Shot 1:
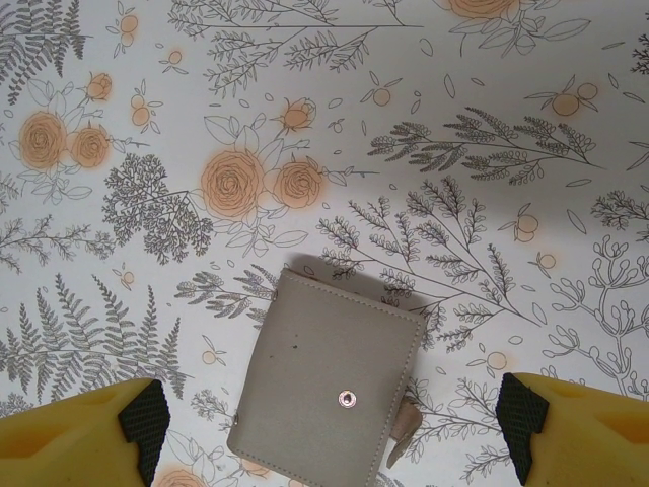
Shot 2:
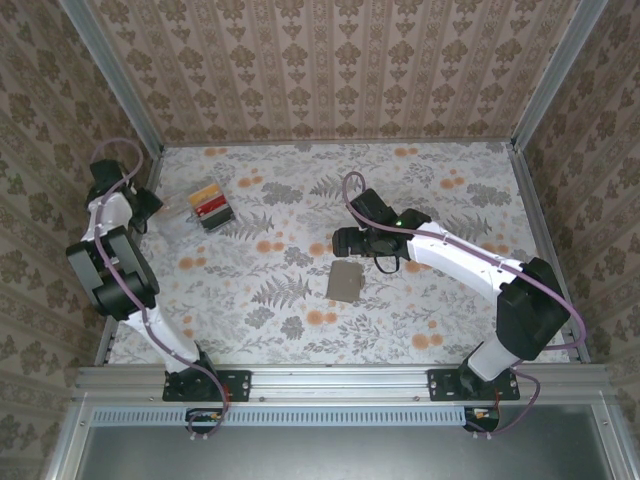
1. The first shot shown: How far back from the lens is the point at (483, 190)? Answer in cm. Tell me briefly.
Roughly 19.9 cm.
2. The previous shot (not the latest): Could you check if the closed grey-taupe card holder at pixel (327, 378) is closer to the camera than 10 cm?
nope
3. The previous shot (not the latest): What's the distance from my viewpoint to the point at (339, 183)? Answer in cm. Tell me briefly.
Estimated at 21.7 cm.
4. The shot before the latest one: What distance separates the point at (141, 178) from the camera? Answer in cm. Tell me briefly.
Close to 24.8 cm.
